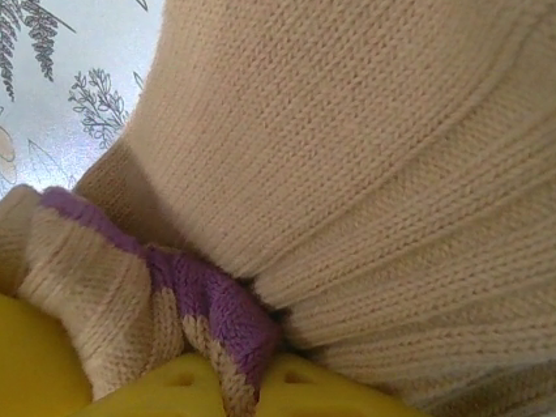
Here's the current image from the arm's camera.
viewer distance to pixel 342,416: 7.3 cm
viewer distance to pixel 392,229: 7.2 cm
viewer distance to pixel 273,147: 7.5 cm
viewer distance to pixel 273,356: 8.9 cm
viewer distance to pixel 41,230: 8.6 cm
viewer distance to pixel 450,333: 7.5 cm
